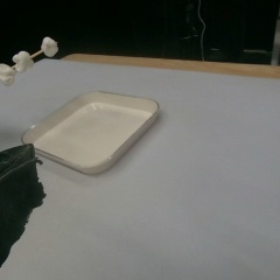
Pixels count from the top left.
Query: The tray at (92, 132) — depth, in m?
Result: 0.349 m
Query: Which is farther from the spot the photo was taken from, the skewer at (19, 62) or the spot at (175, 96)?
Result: the spot at (175, 96)
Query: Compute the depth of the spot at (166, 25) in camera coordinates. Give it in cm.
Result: 151.4 cm
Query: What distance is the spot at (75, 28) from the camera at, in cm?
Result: 133.1 cm
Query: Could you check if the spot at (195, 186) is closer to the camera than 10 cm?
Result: no
